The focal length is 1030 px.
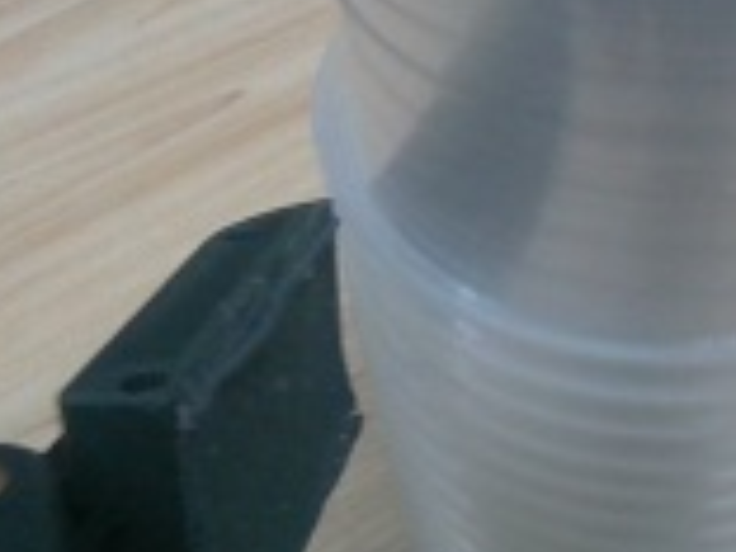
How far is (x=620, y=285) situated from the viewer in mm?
82

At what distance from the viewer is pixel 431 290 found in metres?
0.091

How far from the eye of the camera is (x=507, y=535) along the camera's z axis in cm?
10.6

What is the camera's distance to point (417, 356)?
98mm

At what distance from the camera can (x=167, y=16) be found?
30.0 cm

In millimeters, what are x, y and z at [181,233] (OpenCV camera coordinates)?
(-39, -10, 238)

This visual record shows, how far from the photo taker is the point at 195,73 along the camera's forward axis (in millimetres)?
279

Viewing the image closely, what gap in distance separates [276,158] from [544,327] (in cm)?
17.3

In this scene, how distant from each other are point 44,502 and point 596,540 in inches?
2.03

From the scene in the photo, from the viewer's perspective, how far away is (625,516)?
0.094 m

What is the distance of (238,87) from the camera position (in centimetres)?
27.2

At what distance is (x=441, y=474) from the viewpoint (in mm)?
110

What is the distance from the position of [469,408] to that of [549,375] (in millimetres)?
11

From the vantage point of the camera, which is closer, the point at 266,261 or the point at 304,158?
the point at 266,261

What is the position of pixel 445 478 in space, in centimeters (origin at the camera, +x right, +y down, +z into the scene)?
(0.9, 2.1, 10.9)

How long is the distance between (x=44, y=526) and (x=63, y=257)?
179 mm

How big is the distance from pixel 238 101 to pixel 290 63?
0.062 feet

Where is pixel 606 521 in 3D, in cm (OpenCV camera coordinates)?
(2.3, 2.3, 9.5)

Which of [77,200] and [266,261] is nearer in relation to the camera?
[266,261]

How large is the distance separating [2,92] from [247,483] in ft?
0.753
